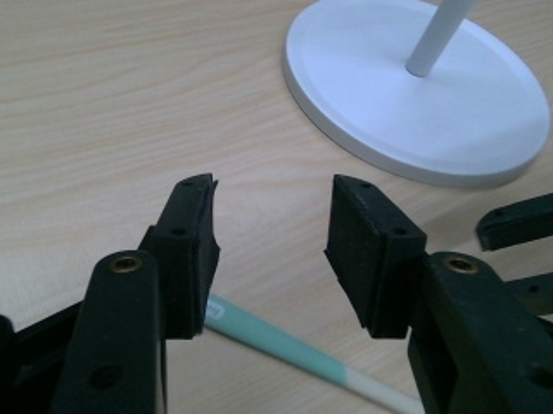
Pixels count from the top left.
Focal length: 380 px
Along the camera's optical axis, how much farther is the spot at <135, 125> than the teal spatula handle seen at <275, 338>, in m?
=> approximately 0.057 metres
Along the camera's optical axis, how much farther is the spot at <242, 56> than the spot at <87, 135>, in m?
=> approximately 0.066 metres
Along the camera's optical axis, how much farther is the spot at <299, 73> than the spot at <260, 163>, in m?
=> approximately 0.036 metres
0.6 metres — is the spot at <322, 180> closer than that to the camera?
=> yes
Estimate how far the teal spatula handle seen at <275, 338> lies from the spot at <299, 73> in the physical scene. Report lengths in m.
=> approximately 0.185 metres
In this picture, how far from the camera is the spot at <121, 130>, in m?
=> approximately 0.228 metres
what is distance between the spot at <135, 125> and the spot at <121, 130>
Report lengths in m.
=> approximately 0.009 metres
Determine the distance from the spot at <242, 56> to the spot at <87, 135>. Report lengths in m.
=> approximately 0.133 metres
